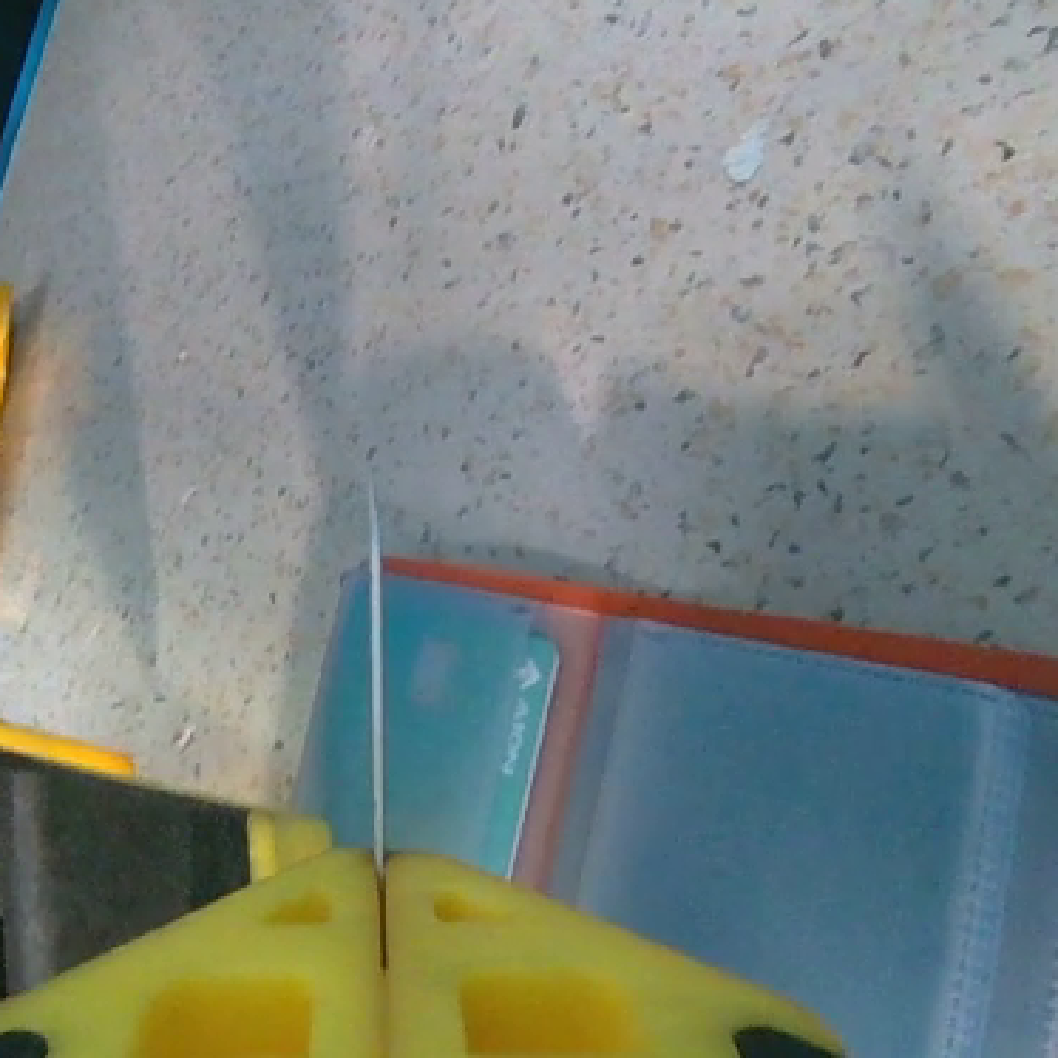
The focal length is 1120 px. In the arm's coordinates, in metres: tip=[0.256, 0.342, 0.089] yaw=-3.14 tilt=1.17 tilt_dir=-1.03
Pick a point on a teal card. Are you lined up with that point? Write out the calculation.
Teal card: pixel (466, 730)
Going straight down, the gripper lands at: (835, 946)
Gap right in the image ≈ -0.060 m
Gap up in the image ≈ 0.039 m
Image right, in the arm's axes = (cos(yaw), sin(yaw)) = (cos(-3.14), sin(-3.14)) = (-1.000, -0.002)
Image up, in the arm's axes = (-sin(yaw), cos(yaw)) = (0.002, -1.000)
Move = gap right · image right + gap up · image up = -0.060 · (-1.000, -0.002) + 0.039 · (0.002, -1.000) = (0.060, -0.039) m
Target = tip + move = (0.256, 0.342) + (0.060, -0.039) = (0.316, 0.303) m
Length of the move = √(0.060² + (-0.039)²) = 0.072 m
Lined up (within 0.02 m)? 0.072 ≥ 0.02, so no
